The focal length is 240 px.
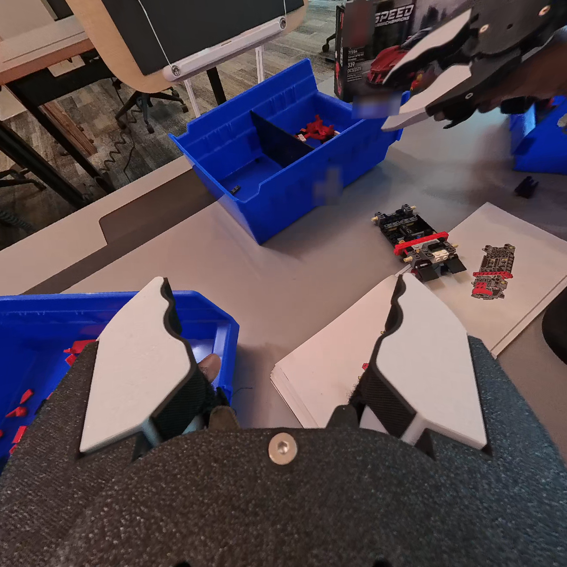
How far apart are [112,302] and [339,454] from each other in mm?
239

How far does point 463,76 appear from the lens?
0.746 ft

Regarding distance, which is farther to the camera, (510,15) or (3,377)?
(3,377)

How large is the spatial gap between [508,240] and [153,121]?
285.3 cm

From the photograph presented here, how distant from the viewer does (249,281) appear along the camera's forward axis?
0.332m

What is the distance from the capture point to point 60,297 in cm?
21.8

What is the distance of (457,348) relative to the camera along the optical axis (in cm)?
7.6

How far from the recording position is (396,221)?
1.096 ft

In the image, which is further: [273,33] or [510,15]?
[273,33]

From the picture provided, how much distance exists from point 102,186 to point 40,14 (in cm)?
302.3

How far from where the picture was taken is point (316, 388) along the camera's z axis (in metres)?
0.248

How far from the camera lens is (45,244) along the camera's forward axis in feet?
1.455

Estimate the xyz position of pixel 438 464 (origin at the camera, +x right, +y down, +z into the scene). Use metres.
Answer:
(0.032, 0.038, 0.050)

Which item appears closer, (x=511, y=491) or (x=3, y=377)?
(x=511, y=491)

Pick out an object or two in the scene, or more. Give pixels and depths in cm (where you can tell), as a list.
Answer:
- grey table (239, 263): 35.0 cm
- white instruction sheet (506, 276): 27.6 cm
- Lego set box (362, 46)
- black divider (278, 144): 39.8 cm
- partly built Lego car chassis (417, 242): 29.0 cm
- larger blue divided bin (276, 196): 30.0 cm

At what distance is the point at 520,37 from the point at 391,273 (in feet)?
0.741

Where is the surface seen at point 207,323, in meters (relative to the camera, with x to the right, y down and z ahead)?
(-0.079, 0.042, 0.246)

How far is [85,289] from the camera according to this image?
0.371m
